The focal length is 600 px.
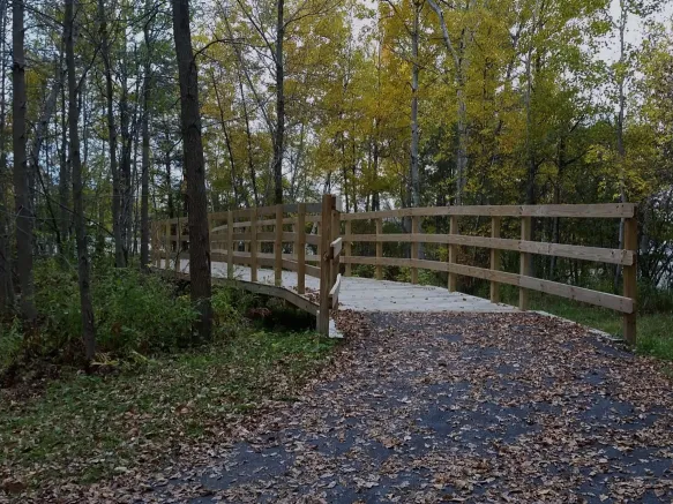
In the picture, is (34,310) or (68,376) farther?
(34,310)

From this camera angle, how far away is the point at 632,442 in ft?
12.3

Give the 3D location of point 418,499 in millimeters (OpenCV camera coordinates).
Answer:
(440, 1327, 3194)

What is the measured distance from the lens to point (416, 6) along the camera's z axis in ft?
44.7

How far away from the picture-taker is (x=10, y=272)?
1342 centimetres

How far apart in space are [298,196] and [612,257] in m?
24.7

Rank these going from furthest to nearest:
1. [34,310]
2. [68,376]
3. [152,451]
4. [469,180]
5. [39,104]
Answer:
[39,104] > [469,180] > [34,310] > [68,376] > [152,451]

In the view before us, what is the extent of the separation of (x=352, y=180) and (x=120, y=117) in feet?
30.3

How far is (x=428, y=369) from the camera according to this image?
549 cm

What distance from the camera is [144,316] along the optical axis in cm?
815

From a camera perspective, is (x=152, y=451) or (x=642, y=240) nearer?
(x=152, y=451)

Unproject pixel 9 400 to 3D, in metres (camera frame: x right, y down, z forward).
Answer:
(-3.46, 1.59, 6.70)

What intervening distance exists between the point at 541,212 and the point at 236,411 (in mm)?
4404

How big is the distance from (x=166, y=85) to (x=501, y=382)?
10.9 meters

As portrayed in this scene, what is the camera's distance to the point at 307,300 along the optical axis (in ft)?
25.9

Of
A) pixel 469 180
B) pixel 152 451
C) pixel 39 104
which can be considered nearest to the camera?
pixel 152 451

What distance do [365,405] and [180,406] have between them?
1553 millimetres

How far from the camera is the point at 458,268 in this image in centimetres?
932

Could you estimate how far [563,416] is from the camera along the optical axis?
13.8 feet

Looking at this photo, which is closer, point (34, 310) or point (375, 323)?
point (375, 323)

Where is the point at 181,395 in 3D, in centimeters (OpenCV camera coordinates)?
(-136, 127, 545)

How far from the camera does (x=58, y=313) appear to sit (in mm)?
8517

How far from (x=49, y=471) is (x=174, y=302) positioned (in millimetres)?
4609
